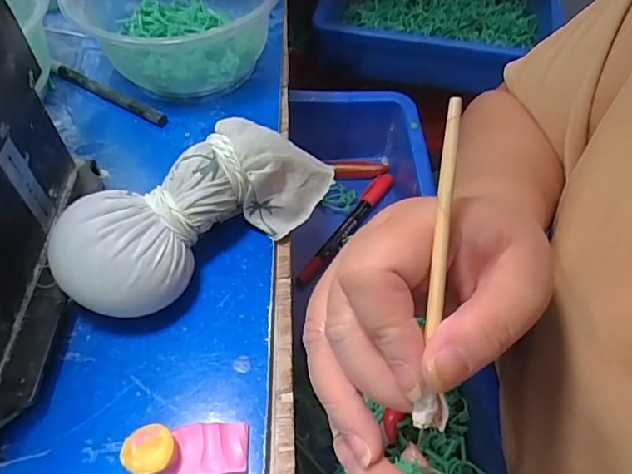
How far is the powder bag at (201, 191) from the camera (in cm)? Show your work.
Edges: (62, 291), (309, 153)
True size parallel to the image plane ≈ 14.2 cm
Size in pixels = √((309 - 62)² + (291 - 153)²) = 283 px
Focal length ≈ 500 px
Depth = focal length · true size / size in pixels = 500 · 14.2 / 283 = 25.1 cm
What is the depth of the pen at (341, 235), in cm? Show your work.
Edges: (389, 174), (299, 285)
True size parallel to the image plane ≈ 12.7 cm
Size in pixels = √((389 - 299)² + (285 - 174)²) = 143 px
Depth = focal length · true size / size in pixels = 500 · 12.7 / 143 = 44.4 cm
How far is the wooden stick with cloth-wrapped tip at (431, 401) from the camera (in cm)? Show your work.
Edges: (450, 97), (435, 427)
True size parallel to the image plane ≈ 10.5 cm
Size in pixels = √((450 - 435)² + (427 - 97)²) = 330 px
Depth = focal length · true size / size in pixels = 500 · 10.5 / 330 = 15.9 cm
